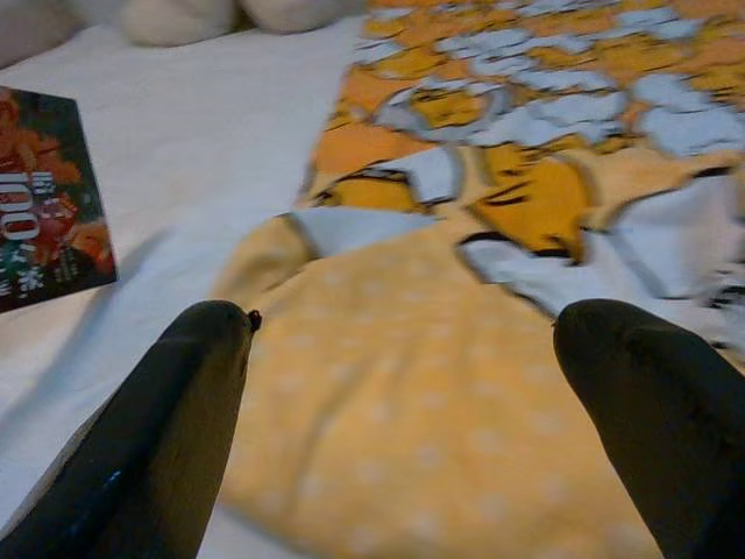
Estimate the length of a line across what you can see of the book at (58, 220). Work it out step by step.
Physical size ≈ 14.5 cm
Endpoints: (58, 97), (58, 297)
Size in the image = 297 - 97 = 200 px
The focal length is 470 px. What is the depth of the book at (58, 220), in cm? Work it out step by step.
Depth = focal length * physical size / size in the image = 470 * 14.5 / 200 = 34.1 cm
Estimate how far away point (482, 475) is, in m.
0.184
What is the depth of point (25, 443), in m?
0.277
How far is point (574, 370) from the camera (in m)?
0.098
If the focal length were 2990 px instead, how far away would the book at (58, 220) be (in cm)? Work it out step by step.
Depth = focal length * physical size / size in the image = 2990 * 14.5 / 200 = 216.8 cm
